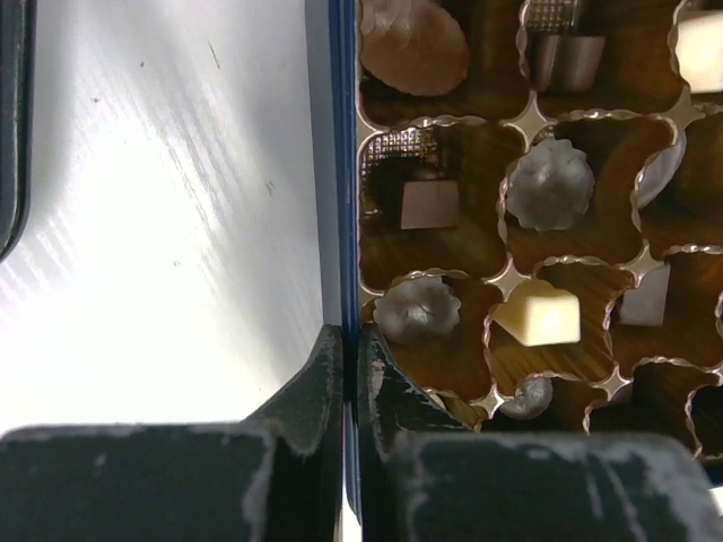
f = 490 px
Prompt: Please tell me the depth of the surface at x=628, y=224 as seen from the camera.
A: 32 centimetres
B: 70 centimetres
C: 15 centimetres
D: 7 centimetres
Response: C

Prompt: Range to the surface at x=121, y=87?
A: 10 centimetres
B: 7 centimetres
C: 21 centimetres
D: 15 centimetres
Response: D

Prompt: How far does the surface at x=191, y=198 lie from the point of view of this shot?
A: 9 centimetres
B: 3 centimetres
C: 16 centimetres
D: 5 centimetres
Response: C

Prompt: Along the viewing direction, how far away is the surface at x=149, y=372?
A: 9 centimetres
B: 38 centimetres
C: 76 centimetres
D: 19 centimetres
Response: D

